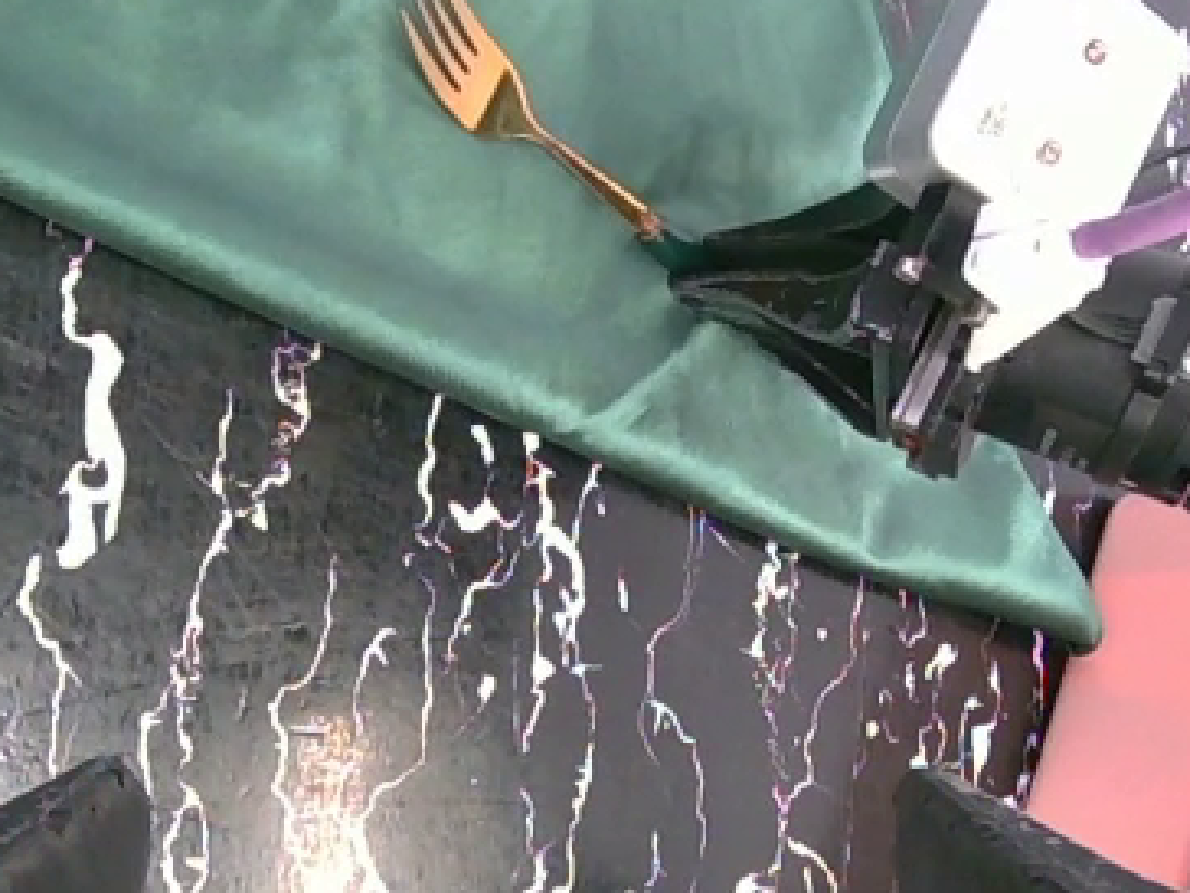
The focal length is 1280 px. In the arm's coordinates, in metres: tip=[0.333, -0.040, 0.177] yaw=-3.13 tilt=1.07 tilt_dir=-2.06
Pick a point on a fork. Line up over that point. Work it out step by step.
Fork: pixel (469, 70)
Where the gripper would land: (20, 713)
Offset right in the image ≈ 0.112 m
Offset up in the image ≈ 0.171 m
Image right, in the arm's axes = (cos(yaw), sin(yaw)) = (cos(-3.13), sin(-3.13)) = (-1.000, -0.012)
Image up, in the arm's axes = (-sin(yaw), cos(yaw)) = (0.012, -1.000)
Move = offset right × image right + offset up × image up = 0.112 × (-1.000, -0.012) + 0.171 × (0.012, -1.000) = (-0.110, -0.172) m
Goal = tip + move = (0.333, -0.040) + (-0.110, -0.172) = (0.223, -0.212) m
Length of the move = √((-0.110)² + (-0.172)²) = 0.204 m
Lined up before the move (within 0.02 m)? 0.204 ≥ 0.02, so no
